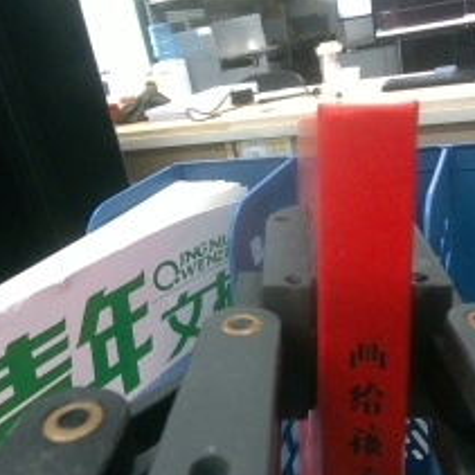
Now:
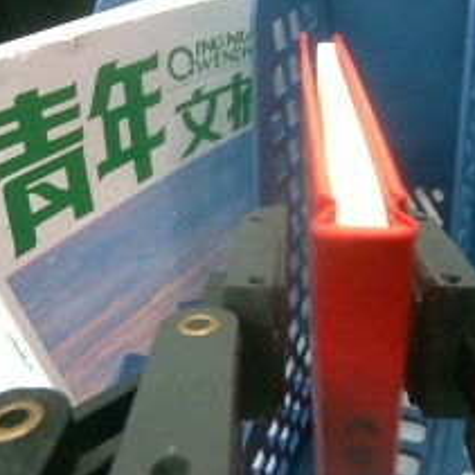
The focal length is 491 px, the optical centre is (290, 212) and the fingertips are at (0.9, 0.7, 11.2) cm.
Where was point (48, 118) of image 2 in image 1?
[37, 356]
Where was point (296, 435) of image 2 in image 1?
out of view
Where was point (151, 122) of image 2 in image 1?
[139, 335]
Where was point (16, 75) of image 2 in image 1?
[9, 326]
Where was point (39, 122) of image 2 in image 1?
[28, 363]
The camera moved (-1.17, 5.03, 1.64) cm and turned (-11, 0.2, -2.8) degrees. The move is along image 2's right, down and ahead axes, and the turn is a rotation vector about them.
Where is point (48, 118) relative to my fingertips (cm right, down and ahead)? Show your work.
In image 1: (37, 356)
Lens distortion: small
With the camera's turn undone = (37, 356) rotated by (11, -0.2, 2.8) degrees = (39, 246)
Shift in y = 246 - 118 = 128 px
Pixels from centre = 246 - 212 = 34 px
Depth = (focal length · move down - pixels from centre · move ahead) / shift = (491 · 5.03 - 34 · 1.64) / 128 = (2469.73 - 55.76) / 128 = 2413.97 / 128 = 18.9 cm
Right of the camera = (x - centre x) · depth / focal length = (48 - 290) · 18.9 / 491 = -9.3 cm
Down from the camera = (y - centre y) · depth / focal length = (118 - 212) · 18.9 / 491 = -3.6 cm
From the fingertips = (right, down, depth) - fingertips = (-9.3, -3.6, 18.9) - (0.9, 0.7, 11.2) = (-10.2, -4.3, 7.7) cm
Between the fingers? no
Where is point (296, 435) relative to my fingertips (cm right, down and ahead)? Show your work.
In image 1: out of view, so can't triangulate
Estimated depth ≈ 28.9 cm
Right of the camera = (x - centre x) · depth / focal length = (296 - 290) · 28.9 / 491 = 0.4 cm
Down from the camera = (y - centre y) · depth / focal length = (435 - 212) · 28.9 / 491 = 13.1 cm
From the fingertips = (right, down, depth) - fingertips = (0.4, 13.1, 28.9) - (0.9, 0.7, 11.2) = (-0.5, 12.4, 17.7) cm
Between the fingers? no
